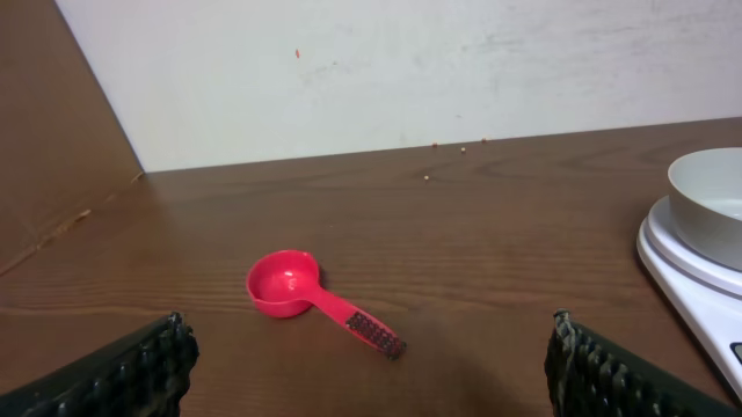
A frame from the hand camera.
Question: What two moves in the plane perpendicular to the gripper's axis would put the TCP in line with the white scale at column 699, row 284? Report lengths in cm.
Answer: right 23.2 and down 9.3

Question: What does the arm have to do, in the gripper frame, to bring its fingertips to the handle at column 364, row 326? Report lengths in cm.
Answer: left 0.7, down 13.9 and forward 15.2

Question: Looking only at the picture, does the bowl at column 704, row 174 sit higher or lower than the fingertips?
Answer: higher

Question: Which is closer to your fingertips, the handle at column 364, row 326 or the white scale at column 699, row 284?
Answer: handle

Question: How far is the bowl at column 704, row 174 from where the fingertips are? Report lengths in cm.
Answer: 34.7

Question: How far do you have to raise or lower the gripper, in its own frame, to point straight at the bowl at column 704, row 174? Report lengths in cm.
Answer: down 3.6

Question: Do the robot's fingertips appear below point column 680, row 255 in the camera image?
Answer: yes

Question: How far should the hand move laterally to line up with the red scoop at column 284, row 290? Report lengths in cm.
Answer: left 8.3

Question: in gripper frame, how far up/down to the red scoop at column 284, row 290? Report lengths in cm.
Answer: down 14.9

